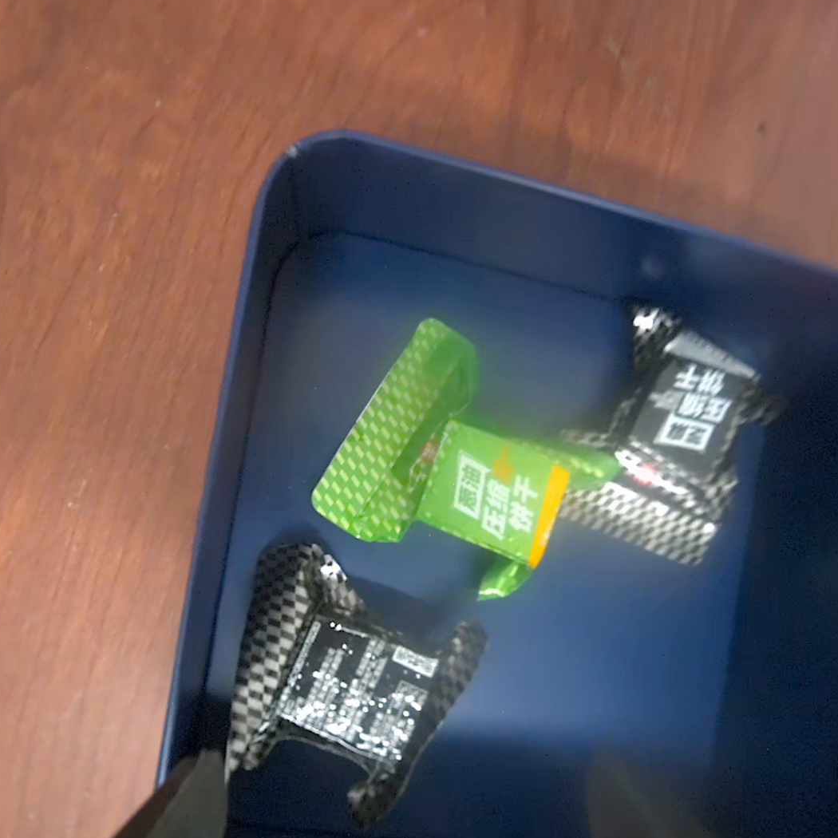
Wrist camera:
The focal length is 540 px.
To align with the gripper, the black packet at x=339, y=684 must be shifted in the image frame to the right.
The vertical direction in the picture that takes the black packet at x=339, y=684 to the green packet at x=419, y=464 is up.
